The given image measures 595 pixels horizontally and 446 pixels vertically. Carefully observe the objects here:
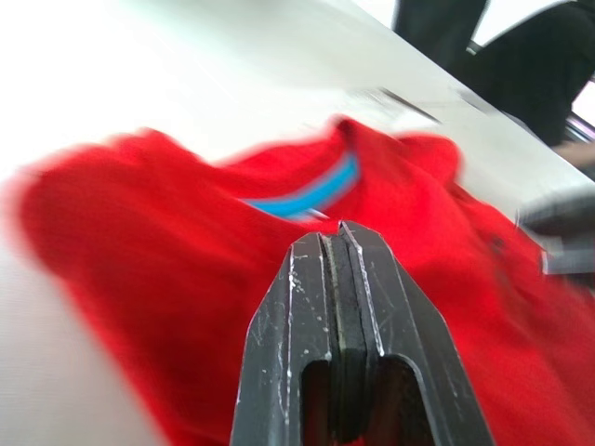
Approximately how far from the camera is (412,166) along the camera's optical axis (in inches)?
8.30

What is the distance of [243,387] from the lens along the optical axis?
2.14 inches

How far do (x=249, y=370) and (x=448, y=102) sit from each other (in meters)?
0.493

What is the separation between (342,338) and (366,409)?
0.014 meters

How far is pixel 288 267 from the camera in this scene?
0.233 ft

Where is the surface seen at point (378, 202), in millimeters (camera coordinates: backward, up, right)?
(-181, 9, 40)

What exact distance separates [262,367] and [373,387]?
0.018 meters

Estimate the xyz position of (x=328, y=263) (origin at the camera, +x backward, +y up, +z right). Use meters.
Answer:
(-0.073, -0.008, 0.006)

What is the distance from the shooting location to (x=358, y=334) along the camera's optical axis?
0.059 m

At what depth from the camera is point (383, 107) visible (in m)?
0.361

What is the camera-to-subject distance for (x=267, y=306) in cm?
6.5

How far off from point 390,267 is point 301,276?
0.017 m

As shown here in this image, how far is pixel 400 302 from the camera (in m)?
0.063

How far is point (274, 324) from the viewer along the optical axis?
6.1 centimetres

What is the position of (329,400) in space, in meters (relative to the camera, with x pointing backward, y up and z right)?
(-0.057, -0.028, 0.005)

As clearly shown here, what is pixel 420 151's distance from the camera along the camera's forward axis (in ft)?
0.841

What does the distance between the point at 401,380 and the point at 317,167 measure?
143 millimetres
